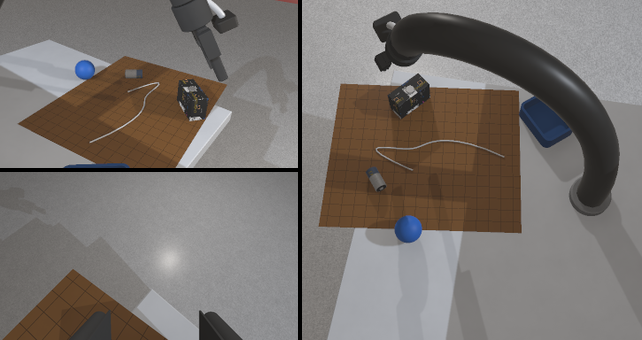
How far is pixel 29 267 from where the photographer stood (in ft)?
2.85

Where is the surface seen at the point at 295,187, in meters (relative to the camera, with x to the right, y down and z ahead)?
(1.439, -0.663, 1.328)

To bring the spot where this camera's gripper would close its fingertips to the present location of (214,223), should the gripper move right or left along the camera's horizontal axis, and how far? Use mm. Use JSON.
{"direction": "right", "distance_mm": 522}

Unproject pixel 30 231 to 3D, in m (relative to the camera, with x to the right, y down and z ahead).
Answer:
(-0.871, -0.179, 0.993)

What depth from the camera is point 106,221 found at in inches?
41.60

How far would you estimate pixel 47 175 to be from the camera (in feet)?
4.20

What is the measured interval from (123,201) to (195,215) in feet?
2.05

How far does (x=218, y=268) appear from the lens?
0.91m

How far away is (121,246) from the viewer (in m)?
0.96

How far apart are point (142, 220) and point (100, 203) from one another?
399mm

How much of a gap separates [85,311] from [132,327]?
0.07m

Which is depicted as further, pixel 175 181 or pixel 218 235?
pixel 175 181

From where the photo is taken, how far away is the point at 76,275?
217 millimetres

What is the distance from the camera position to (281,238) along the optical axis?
1045 millimetres

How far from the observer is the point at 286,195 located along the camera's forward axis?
4.179ft

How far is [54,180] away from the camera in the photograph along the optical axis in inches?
49.20

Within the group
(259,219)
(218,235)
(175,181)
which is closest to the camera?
(218,235)

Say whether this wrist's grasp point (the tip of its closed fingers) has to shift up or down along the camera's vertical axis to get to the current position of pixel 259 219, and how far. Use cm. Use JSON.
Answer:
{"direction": "up", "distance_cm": 34.7}

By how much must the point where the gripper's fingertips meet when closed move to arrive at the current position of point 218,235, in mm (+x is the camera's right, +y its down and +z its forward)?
(525, -206, 945)

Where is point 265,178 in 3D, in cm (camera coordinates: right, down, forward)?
(118.4, -79.0, 138.2)

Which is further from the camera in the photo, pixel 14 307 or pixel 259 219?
pixel 259 219

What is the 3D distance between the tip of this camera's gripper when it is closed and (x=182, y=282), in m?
0.81

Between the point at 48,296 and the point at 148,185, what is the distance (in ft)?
4.25

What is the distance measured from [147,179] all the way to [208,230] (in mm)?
758

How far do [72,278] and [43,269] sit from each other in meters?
0.85

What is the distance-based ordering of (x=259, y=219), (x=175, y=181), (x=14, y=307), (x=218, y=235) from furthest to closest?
(x=175, y=181)
(x=259, y=219)
(x=218, y=235)
(x=14, y=307)
